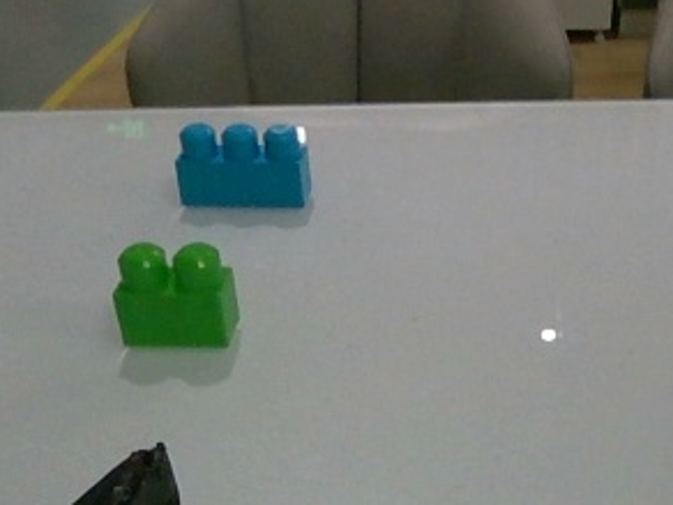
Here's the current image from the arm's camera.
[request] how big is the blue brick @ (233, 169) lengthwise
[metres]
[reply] 0.099 metres.
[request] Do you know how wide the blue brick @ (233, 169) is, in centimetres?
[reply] 6.2 centimetres.
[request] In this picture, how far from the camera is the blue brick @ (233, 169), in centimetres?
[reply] 68.7 centimetres.
